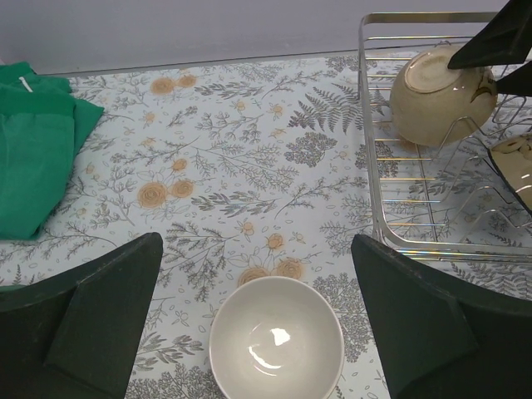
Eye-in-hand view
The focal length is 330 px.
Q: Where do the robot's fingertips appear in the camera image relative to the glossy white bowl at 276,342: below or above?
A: above
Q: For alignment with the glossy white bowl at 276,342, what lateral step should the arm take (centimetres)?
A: 2 centimetres right
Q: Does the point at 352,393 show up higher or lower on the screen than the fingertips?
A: lower
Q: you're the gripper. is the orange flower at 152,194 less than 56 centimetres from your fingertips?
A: yes
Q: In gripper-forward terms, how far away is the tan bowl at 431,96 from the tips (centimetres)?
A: approx. 24 centimetres
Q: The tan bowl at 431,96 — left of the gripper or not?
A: no
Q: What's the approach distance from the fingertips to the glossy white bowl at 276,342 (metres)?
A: approx. 0.02 metres
